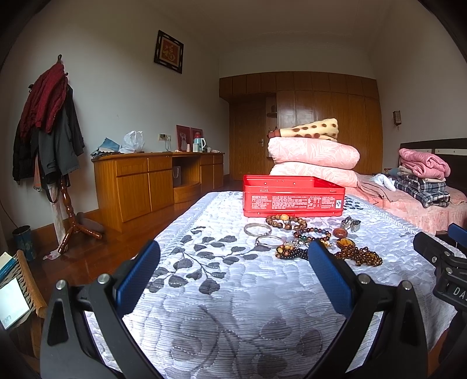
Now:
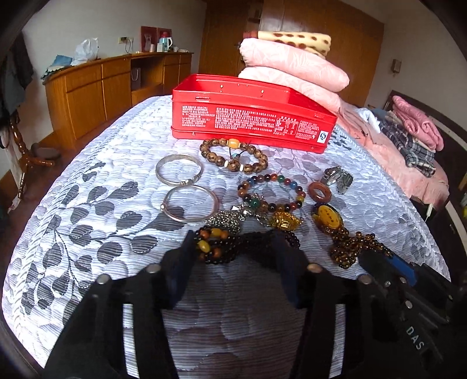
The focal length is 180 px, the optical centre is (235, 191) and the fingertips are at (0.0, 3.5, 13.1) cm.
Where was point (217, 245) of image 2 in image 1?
[287, 251]
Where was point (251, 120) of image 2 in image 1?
[293, 202]
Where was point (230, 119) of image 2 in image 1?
[281, 203]
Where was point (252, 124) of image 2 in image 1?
[294, 204]
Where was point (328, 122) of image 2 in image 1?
[340, 193]
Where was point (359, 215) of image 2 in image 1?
[368, 239]
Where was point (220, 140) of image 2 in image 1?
[276, 216]
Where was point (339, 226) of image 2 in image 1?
[352, 243]
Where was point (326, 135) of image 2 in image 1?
[340, 202]
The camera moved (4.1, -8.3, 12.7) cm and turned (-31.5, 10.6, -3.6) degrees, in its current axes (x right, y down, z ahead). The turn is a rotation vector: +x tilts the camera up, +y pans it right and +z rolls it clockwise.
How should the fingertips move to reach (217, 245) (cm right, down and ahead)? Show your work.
In image 1: (287, 251)
Lens distortion: too large to triangulate
Depth: about 11.1 cm
Right of the camera = (x - centre x) * depth / focal length = (217 - 235) * 11.1 / 180 = -1.1 cm
Down from the camera = (y - centre y) * depth / focal length = (245 - 191) * 11.1 / 180 = 3.3 cm
From the fingertips = (right, down, depth) - fingertips = (-1.1, 3.3, 11.1) - (0.0, 3.5, 13.1) = (-1.1, -0.2, -2.0) cm
Between the fingers? yes
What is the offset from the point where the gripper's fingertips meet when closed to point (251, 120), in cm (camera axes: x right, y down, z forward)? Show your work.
In image 1: (293, 202)
Lens distortion: too large to triangulate
Depth: about 22.4 cm
Right of the camera: about 2.1 cm
Down from the camera: about -9.4 cm
From the fingertips = (right, down, depth) - fingertips = (2.1, -9.4, 22.4) - (0.0, 3.5, 13.1) = (2.1, -12.9, 9.3) cm
Between the fingers? no
